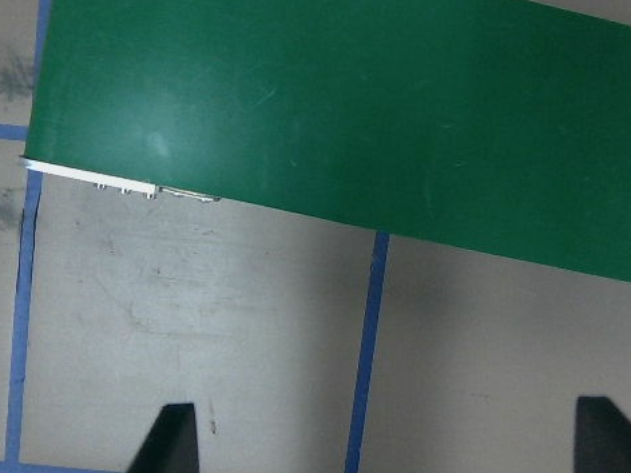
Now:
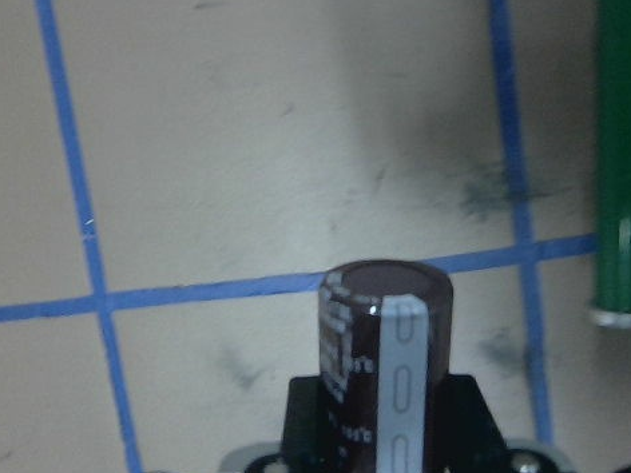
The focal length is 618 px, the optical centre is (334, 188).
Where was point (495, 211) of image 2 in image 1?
[19, 96]
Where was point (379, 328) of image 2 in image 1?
out of view
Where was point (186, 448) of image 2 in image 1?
out of view
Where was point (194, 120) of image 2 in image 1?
out of view
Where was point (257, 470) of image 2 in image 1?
on the gripper
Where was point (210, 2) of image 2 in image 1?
out of view
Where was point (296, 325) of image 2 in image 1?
out of view
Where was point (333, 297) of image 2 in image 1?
moved
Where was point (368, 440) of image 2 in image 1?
out of view
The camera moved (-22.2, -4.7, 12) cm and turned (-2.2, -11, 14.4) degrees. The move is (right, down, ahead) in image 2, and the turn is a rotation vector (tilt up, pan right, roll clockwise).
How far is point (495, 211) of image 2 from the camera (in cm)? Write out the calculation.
In image 1: (19, 96)
Lens distortion: small
Without the rotation = (19, 96) rotated by (2.2, 11, -14.4) degrees = (140, 141)
Disparity in x = 140 − 495 = -355 px
Pixels from centre = 140 − 334 = -194 px
Depth = (focal length × move right − pixels from centre × move ahead) / disparity = (618 × (-22.2) − (-194) × 12) / (-355) = (-13719.6 − (-2328)) / (-355) = -11391.6 / (-355) = 32.1 cm
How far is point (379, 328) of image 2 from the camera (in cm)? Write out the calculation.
In image 1: out of view, so can't triangulate
Estimated depth ≈ 13.0 cm
